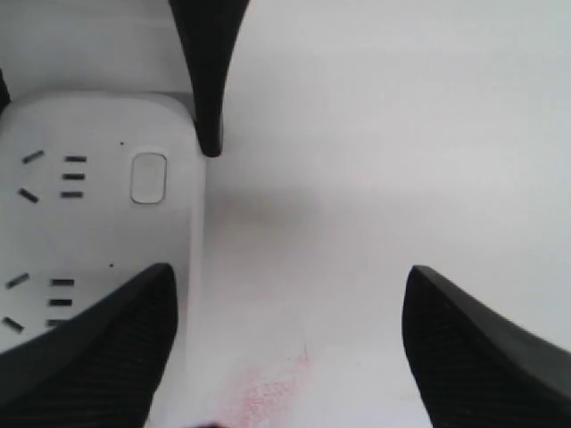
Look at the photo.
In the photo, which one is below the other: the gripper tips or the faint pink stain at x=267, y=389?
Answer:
The faint pink stain at x=267, y=389
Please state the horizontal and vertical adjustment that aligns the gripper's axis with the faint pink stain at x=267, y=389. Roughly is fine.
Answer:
Left by 1 centimeter; down by 6 centimeters
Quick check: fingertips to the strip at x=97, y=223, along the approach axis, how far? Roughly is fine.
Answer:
Approximately 4 centimeters
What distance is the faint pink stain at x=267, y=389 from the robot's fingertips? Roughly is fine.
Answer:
Approximately 7 centimeters
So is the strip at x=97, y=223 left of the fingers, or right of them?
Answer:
Left
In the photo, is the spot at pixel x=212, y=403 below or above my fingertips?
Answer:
Below
